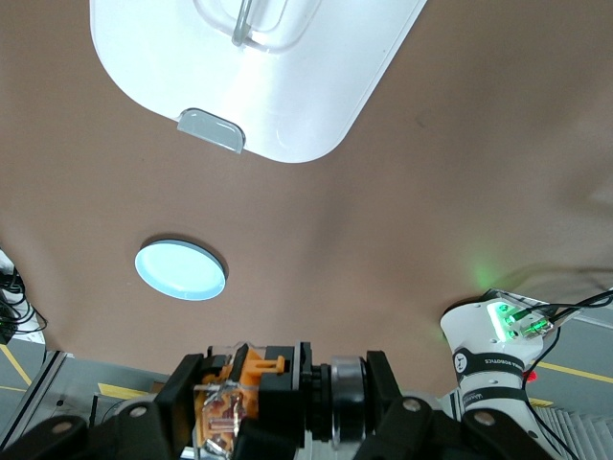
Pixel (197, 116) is 15 cm above the tabletop.
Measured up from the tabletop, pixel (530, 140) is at 0 cm.
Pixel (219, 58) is 15 cm above the tabletop.
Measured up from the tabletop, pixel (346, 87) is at 15 cm.
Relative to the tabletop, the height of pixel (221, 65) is 15 cm.
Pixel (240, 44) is 15 cm above the tabletop.
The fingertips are 40 cm off the tabletop.
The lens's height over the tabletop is 47 cm.
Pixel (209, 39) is 15 cm above the tabletop.
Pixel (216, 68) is 15 cm above the tabletop.
